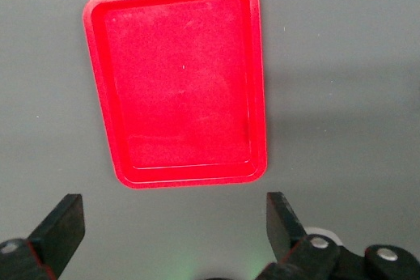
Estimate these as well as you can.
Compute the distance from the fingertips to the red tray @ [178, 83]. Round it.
14 inches.
